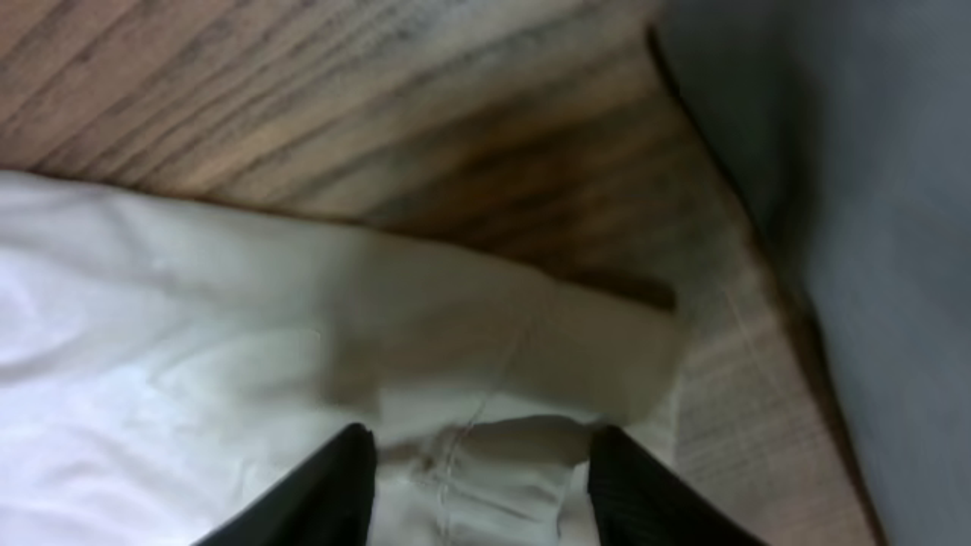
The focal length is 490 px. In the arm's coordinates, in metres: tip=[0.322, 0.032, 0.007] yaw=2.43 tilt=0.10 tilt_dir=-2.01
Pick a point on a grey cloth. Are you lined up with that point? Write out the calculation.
Grey cloth: pixel (824, 82)
Going straight down, the gripper lands at: (481, 415)
Gap right in the picture: about 0.050 m
Gap up in the picture: about 0.067 m
Picture right, in the arm's axes = (cos(yaw), sin(yaw)) = (cos(2.43), sin(2.43)) = (-0.757, 0.653)
Picture up, in the arm's axes = (-sin(yaw), cos(yaw)) = (-0.653, -0.757)
Move = gap right * picture right + gap up * picture up = 0.050 * (-0.757, 0.653) + 0.067 * (-0.653, -0.757) = (-0.082, -0.018) m
Target = tip + move = (0.322, 0.032) + (-0.082, -0.018) = (0.240, 0.014) m
Distance to move = sqrt((-0.082)^2 + (-0.018)^2) = 0.084 m
Lined up (within 0.02 m)? 0.084 >= 0.02, so no
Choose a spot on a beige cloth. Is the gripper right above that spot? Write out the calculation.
Beige cloth: pixel (217, 331)
Going straight down, the gripper lands at: (481, 415)
Gap right in the picture: about -0.058 m
Gap up in the picture: about 0.016 m
Picture right, in the arm's axes = (cos(yaw), sin(yaw)) = (cos(2.43), sin(2.43)) = (-0.757, 0.653)
Picture up, in the arm's axes = (-sin(yaw), cos(yaw)) = (-0.653, -0.757)
Move = gap right * picture right + gap up * picture up = -0.058 * (-0.757, 0.653) + 0.016 * (-0.653, -0.757) = (0.033, -0.050) m
Target = tip + move = (0.322, 0.032) + (0.033, -0.050) = (0.355, -0.018) m
Distance to move = sqrt(0.033^2 + (-0.050)^2) = 0.060 m
Lined up (within 0.02 m)? 0.060 >= 0.02, so no
